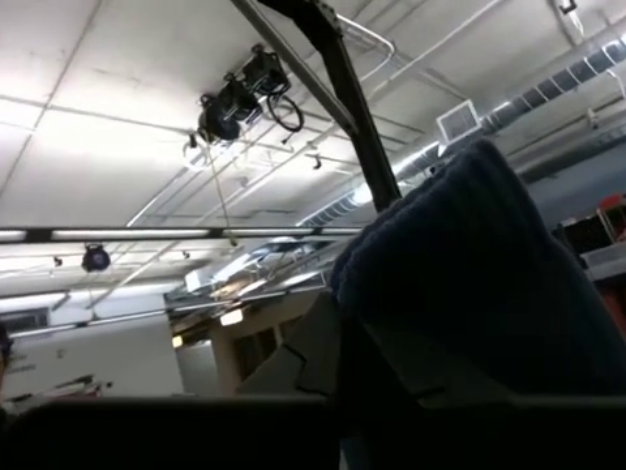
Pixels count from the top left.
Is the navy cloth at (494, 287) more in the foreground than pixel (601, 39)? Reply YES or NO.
YES
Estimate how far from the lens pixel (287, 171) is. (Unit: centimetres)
412.6 cm
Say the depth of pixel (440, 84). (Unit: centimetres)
353.1 cm
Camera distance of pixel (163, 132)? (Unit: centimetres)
304.3 cm
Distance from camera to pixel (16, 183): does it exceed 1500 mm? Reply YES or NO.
YES
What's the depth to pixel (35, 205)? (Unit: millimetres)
3306 mm
